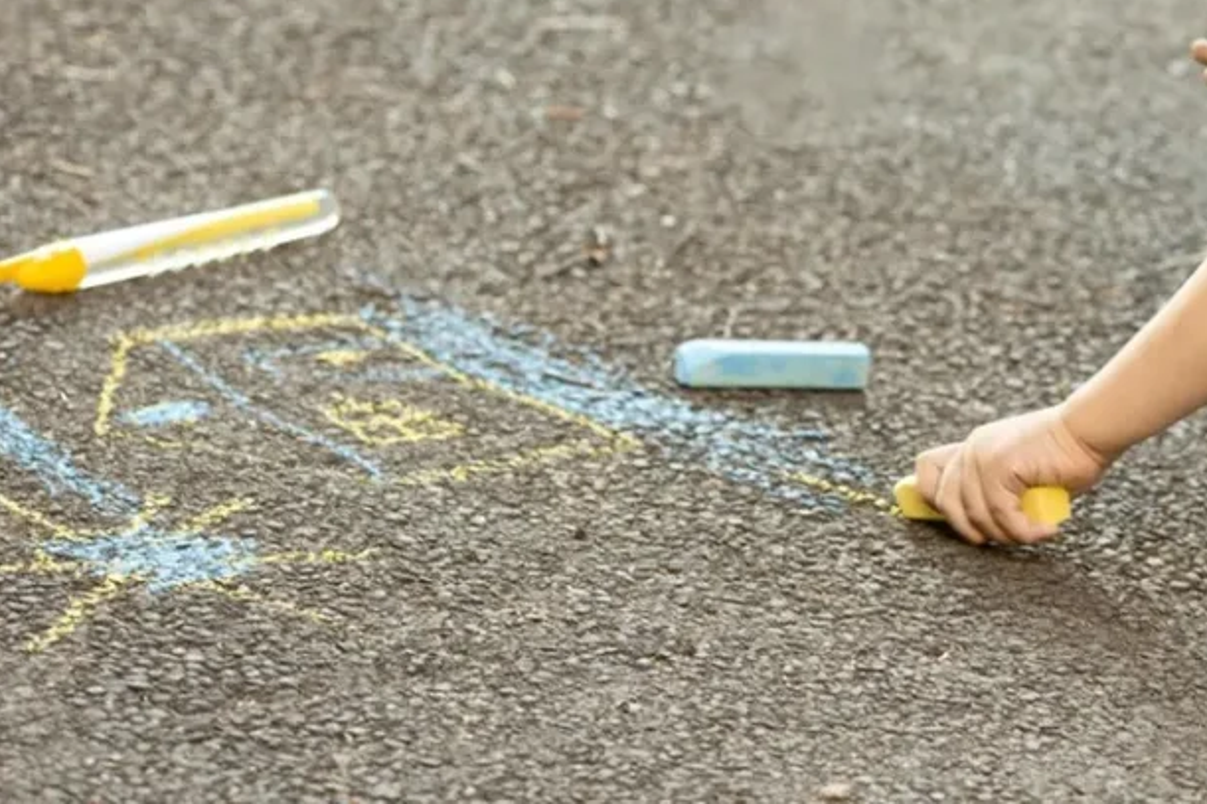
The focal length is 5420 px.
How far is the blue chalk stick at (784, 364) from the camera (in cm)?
492.6
